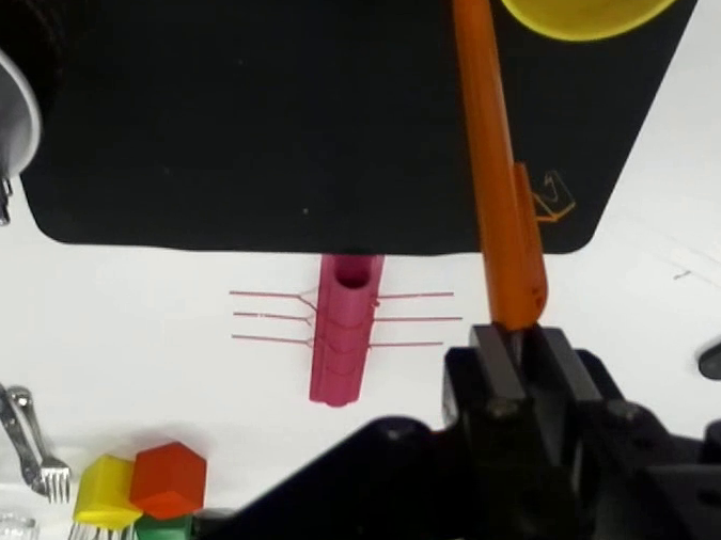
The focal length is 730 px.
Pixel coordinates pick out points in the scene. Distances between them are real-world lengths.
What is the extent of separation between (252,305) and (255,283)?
0.084 ft

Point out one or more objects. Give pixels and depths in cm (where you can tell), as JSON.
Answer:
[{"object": "orange pen", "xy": [492, 138]}, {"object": "pink tube", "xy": [345, 352], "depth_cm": 55.1}]

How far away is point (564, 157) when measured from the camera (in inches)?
17.71

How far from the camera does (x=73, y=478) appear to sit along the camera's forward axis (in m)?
0.727

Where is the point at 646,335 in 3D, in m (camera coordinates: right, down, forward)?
(0.236, 0.054, 0.597)

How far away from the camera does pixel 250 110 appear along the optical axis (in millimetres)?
414

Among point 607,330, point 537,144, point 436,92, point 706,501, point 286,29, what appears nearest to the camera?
point 706,501

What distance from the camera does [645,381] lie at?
0.647 m

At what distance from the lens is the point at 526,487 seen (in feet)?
0.320

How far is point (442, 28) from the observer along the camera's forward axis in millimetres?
383

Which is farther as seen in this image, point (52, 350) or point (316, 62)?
point (52, 350)

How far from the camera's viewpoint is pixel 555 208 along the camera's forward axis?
482 mm

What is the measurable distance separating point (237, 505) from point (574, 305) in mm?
445

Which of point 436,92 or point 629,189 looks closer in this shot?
point 436,92

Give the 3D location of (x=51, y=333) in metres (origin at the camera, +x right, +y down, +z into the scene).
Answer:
(-0.235, 0.049, 0.562)

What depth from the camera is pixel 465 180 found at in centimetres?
46.0

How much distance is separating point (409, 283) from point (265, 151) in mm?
157
